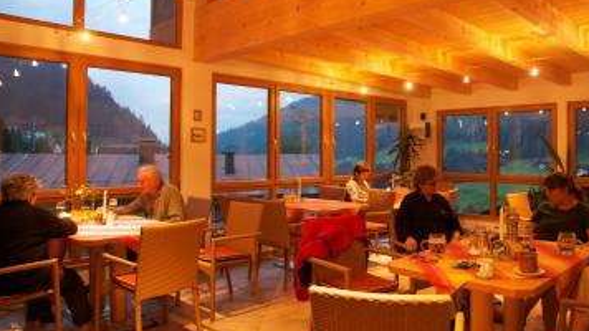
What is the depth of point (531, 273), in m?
2.422
